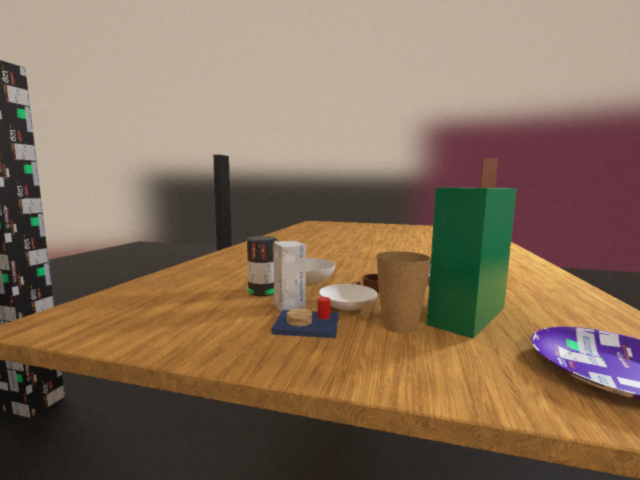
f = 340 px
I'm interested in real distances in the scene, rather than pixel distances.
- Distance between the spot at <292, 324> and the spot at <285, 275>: 10 cm
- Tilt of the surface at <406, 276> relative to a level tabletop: 84°
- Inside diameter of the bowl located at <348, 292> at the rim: 11 cm
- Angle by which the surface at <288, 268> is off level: 90°
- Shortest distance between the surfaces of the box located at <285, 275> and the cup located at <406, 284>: 14 cm
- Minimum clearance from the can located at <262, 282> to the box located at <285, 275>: 5 cm
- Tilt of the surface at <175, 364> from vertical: 90°
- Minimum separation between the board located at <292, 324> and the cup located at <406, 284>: 7 cm
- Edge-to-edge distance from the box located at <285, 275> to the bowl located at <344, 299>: 3 cm
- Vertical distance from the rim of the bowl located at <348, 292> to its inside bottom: 2 cm
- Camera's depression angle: 9°
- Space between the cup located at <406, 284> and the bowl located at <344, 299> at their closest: 3 cm
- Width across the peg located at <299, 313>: 4 cm
